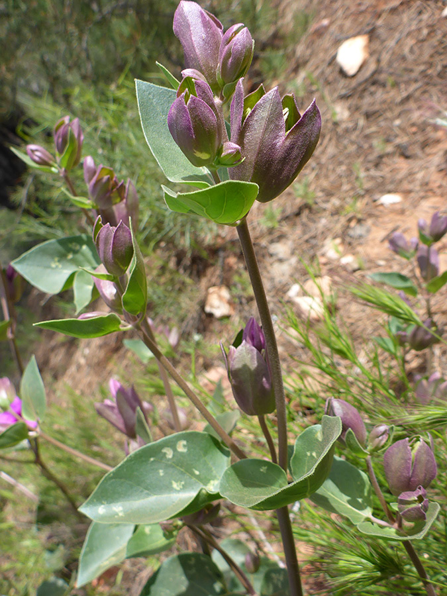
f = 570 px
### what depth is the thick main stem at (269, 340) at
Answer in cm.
18.2 centimetres.

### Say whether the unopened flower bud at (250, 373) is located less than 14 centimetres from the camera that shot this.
No.

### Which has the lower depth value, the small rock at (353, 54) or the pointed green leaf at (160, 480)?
The pointed green leaf.

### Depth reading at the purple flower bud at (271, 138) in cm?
16.0 centimetres.

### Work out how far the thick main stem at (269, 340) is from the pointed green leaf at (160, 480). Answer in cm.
6.3 centimetres.

